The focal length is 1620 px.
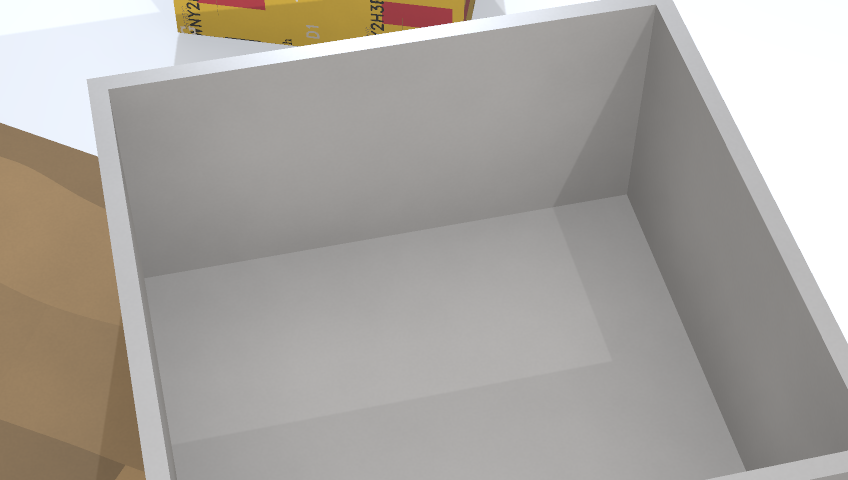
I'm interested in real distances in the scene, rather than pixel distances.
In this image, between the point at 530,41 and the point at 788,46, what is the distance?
131 millimetres

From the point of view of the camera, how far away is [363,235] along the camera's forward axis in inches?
17.35

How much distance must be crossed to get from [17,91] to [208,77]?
121mm

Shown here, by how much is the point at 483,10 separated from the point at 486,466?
0.560 feet

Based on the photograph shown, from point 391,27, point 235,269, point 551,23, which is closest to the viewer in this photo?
point 551,23

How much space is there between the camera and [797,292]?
34.3cm

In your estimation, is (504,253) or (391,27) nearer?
(504,253)

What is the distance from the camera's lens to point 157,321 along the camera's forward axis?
1.388 ft

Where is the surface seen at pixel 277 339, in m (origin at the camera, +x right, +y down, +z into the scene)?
(-0.038, 0.026, 0.420)

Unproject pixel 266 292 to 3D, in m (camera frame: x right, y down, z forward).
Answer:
(-0.042, 0.014, 0.430)

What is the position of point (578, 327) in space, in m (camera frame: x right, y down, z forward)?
(0.040, 0.023, 0.423)

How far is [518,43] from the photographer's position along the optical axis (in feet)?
1.31

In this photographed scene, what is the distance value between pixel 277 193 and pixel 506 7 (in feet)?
0.41

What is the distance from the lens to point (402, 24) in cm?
48.3

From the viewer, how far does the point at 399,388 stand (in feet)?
1.34

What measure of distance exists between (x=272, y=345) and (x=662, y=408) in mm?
101

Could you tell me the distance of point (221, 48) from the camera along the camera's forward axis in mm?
496

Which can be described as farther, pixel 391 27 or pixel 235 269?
pixel 391 27

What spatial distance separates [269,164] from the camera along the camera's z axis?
1.350ft

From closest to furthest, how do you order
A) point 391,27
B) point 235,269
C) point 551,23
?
point 551,23, point 235,269, point 391,27

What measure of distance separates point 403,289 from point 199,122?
2.91 inches

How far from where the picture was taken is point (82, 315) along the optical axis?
1.405ft
